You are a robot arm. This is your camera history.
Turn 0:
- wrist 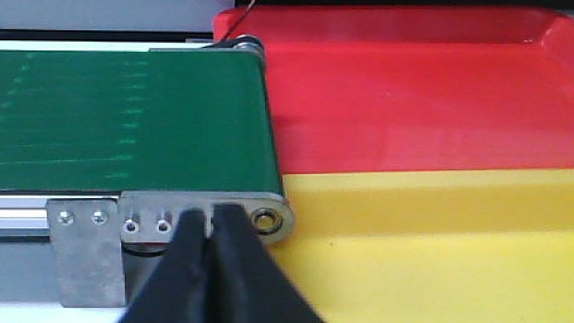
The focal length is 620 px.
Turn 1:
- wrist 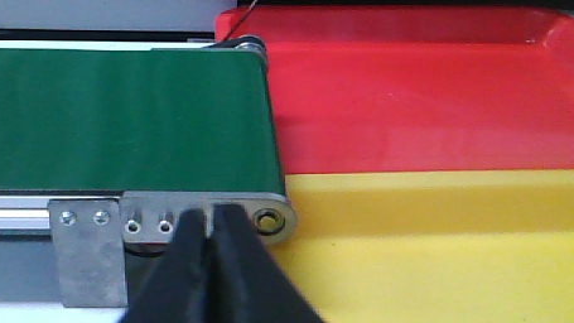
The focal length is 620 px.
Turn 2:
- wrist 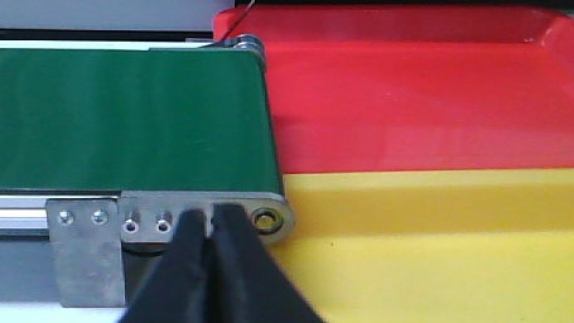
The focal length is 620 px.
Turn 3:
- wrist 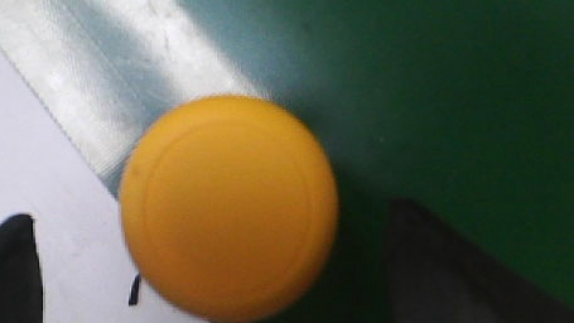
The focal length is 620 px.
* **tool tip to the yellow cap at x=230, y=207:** 17 millimetres
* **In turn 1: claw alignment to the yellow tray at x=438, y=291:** right by 115 millimetres / down by 142 millimetres
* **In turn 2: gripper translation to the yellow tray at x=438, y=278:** right by 118 millimetres / down by 140 millimetres / forward by 178 millimetres
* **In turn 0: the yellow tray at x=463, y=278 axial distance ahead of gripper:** 179 millimetres
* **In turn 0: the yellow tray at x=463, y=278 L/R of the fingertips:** right
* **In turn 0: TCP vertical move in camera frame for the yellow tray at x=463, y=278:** down
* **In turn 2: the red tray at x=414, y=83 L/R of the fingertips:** right
